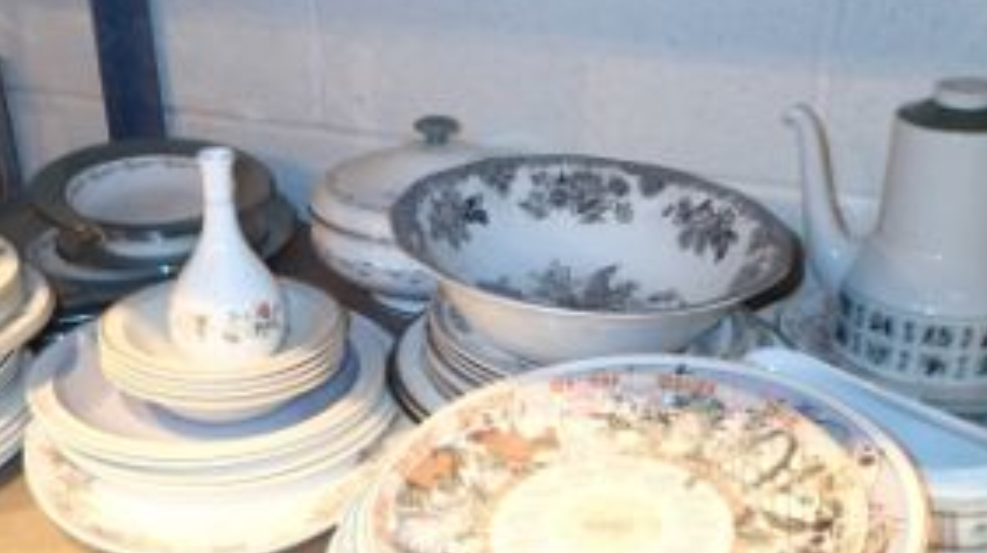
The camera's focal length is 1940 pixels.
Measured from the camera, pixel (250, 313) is 44.6 inches away.
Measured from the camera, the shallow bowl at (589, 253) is 49.0 inches away.
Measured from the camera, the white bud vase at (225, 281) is 44.5 inches away.
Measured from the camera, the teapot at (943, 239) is 43.6 inches away.
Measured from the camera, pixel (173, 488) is 44.0 inches away.
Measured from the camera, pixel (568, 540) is 38.5 inches away.
